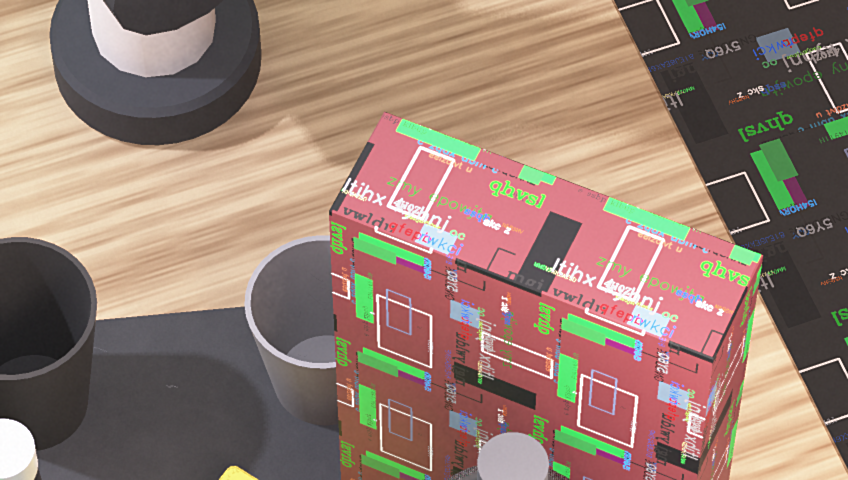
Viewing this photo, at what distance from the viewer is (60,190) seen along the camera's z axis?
1923mm

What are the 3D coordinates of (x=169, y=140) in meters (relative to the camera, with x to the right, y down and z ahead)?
(-0.139, -0.055, 1.931)

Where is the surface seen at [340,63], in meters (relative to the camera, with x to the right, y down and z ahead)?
(-0.047, -0.099, 1.967)

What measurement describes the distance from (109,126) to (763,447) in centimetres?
39.9

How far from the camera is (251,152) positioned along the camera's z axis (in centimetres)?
193.6

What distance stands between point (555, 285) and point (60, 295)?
0.372m

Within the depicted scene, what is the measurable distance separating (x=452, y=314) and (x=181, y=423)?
0.998 ft

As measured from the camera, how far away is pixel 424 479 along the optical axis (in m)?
1.725

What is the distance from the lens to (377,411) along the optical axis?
1.689m

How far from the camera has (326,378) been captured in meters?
1.780

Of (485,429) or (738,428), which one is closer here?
(485,429)

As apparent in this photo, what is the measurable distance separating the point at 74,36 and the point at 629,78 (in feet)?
1.011

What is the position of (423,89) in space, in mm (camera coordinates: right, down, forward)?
(0, -84, 1958)

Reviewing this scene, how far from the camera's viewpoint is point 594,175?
1.927 m

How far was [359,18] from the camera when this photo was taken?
1.983m

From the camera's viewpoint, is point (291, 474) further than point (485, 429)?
Yes

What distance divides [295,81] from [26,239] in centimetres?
23.3

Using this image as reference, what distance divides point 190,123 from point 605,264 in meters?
0.443

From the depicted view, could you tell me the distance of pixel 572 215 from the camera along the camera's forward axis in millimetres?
1551

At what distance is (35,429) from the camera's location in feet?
5.931
